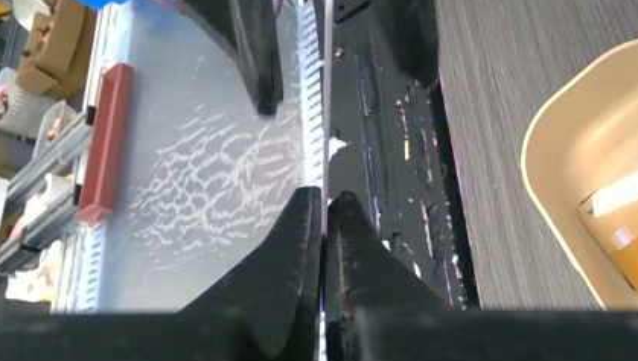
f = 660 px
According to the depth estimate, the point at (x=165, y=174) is 704 mm from the camera.
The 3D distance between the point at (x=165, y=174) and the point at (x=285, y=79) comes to 196 mm.
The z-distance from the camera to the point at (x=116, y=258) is 727 mm.
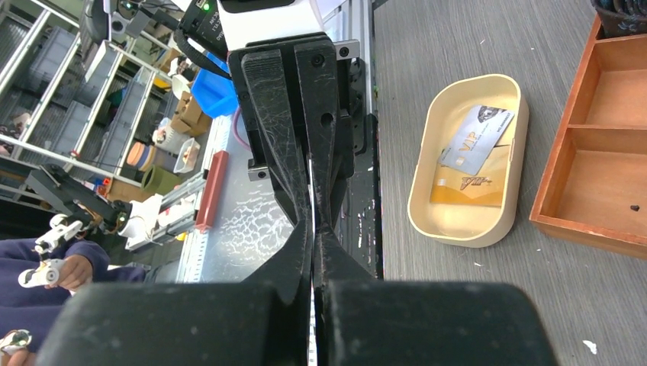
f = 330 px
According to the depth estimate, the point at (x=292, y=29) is 188 mm from the camera.
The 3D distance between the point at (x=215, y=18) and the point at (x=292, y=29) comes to 77 mm.
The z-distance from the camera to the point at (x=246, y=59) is 174 mm.
